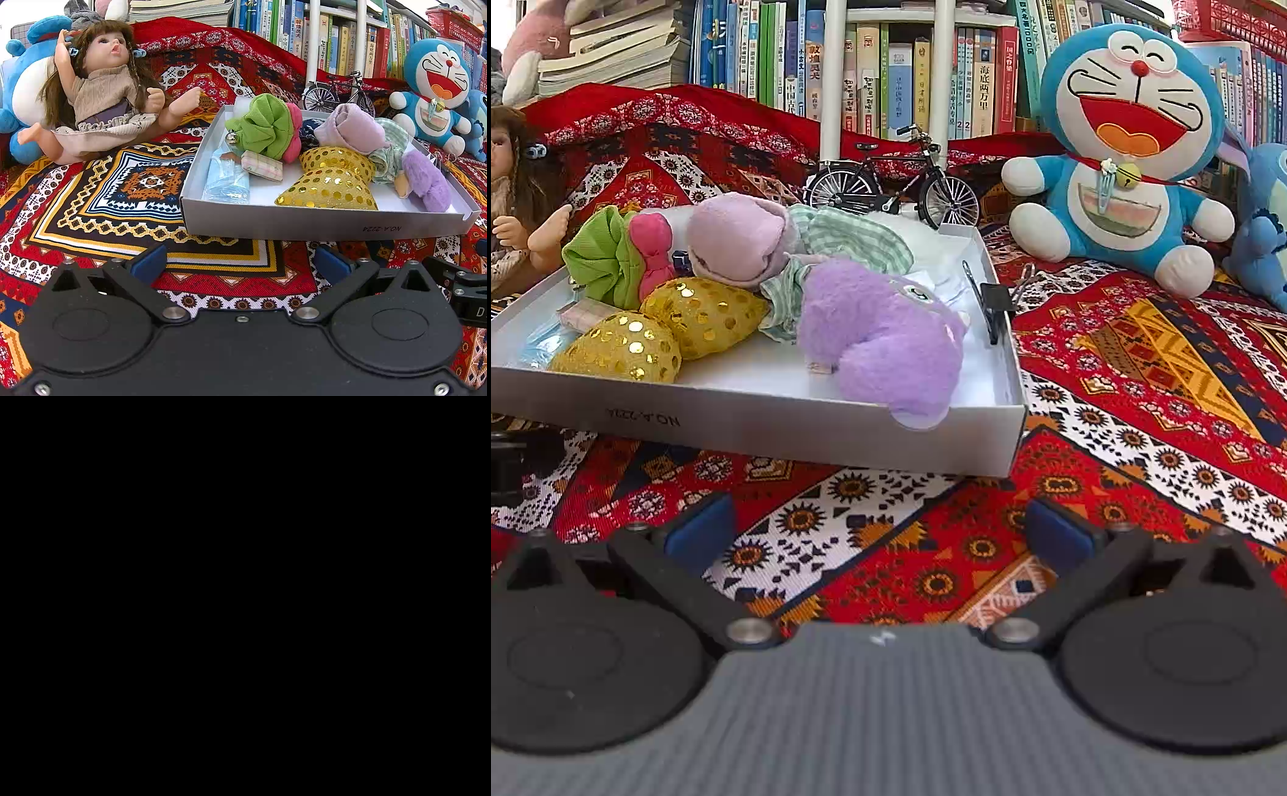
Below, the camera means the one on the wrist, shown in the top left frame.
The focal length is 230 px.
**Question:** What depth does the camera see the lilac sock roll at (x=352, y=129) at?
[1] 201.6 centimeters [2] 93.0 centimeters [3] 19.8 centimeters [4] 42.9 centimeters
**Answer:** 3

**Question:** Guess how far the purple plush at (x=424, y=179) is from the lens.
[1] 4.0 centimeters [2] 1.9 centimeters [3] 8.2 centimeters [4] 17.0 centimeters
**Answer:** 4

**Question:** Of the spot at pixel (x=204, y=120) and the shallow white box at (x=319, y=221), which is a longer way from the camera?
[1] the spot at pixel (x=204, y=120) [2] the shallow white box at (x=319, y=221)
**Answer:** 1

**Question:** Between the gold sequin pouch at (x=328, y=182) and the doll at (x=103, y=100), which is further from where the shot was taken?
[1] the gold sequin pouch [2] the doll
**Answer:** 2

